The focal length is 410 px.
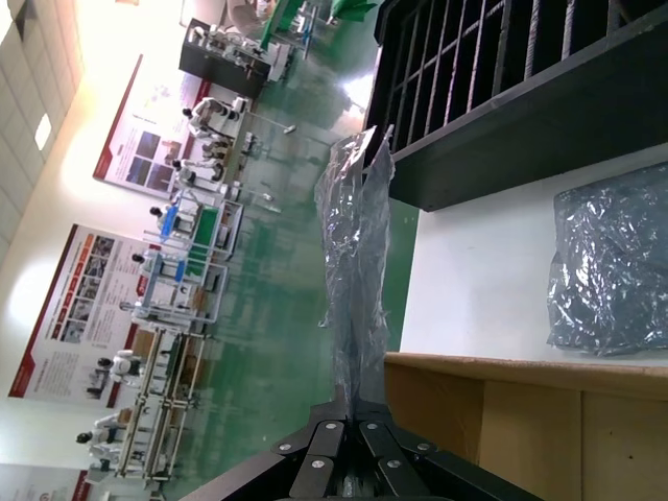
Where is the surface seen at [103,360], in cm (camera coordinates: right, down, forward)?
(-343.9, 169.4, 614.4)

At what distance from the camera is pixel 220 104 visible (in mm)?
4374

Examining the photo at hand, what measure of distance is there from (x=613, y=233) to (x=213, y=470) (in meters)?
4.67

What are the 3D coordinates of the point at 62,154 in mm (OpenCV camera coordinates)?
(-4220, -1468, 6358)

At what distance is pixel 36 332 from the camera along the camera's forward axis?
5.88 metres

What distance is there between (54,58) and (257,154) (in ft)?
10.20

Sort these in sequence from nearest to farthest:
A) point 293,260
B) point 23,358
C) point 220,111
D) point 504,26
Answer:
point 504,26, point 293,260, point 220,111, point 23,358

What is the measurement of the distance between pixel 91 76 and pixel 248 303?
488.3 centimetres

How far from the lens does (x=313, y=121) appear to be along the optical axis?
442.0cm

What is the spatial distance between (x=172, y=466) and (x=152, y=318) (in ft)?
6.88

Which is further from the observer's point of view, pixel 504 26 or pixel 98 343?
pixel 98 343

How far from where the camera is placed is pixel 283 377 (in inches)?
127.89

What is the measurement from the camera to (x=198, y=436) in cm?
514.3

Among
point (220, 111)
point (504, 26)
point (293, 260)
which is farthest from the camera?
point (220, 111)

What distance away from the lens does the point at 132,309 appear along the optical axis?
597.0cm

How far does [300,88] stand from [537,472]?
5.56 metres

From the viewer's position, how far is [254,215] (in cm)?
590.9

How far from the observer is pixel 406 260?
6.695 feet

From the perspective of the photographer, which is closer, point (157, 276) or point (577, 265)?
point (577, 265)

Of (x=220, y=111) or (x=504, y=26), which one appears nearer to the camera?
(x=504, y=26)

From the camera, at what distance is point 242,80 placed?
679.5 centimetres

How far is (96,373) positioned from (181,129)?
4.07m

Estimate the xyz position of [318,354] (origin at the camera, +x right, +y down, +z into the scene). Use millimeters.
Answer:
(-84, 720, 2794)
